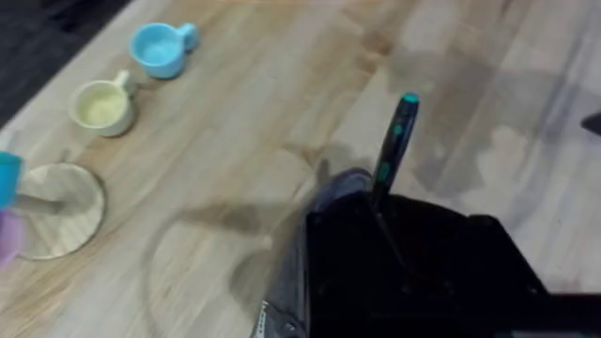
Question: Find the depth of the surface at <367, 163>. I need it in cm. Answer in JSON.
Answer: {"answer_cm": 41.3}

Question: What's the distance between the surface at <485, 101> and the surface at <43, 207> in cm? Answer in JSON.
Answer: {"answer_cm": 52.6}

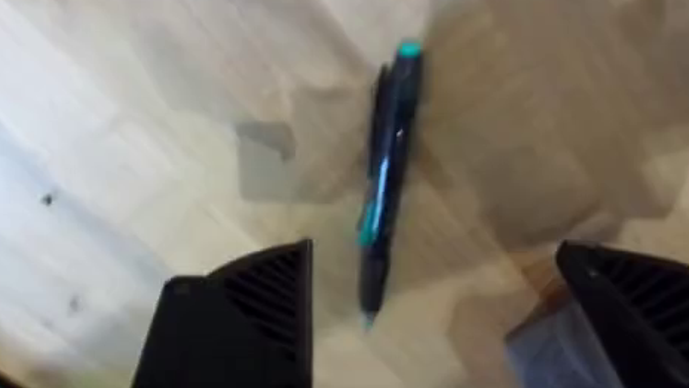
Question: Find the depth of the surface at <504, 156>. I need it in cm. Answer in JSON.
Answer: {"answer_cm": 24.3}

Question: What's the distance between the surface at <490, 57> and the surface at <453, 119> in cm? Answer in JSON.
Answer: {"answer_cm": 2.9}

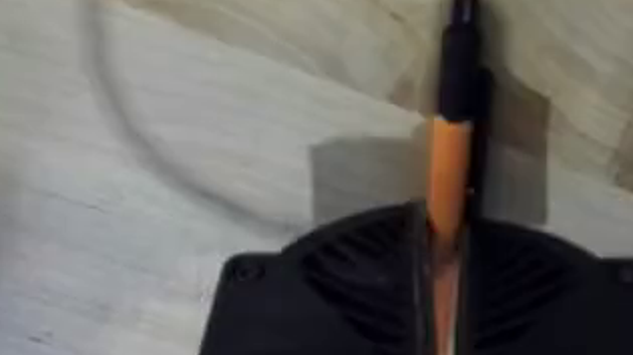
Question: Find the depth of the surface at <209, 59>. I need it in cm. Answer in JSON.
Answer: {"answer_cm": 19.3}

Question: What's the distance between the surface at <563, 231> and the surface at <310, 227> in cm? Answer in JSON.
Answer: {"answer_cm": 7.2}

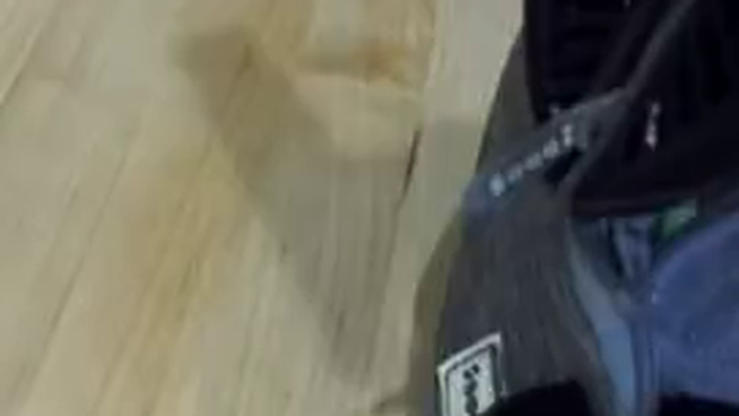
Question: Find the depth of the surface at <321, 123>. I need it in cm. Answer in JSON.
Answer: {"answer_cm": 34.6}

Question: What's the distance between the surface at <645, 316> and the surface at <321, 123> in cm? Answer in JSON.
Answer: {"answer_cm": 18.2}

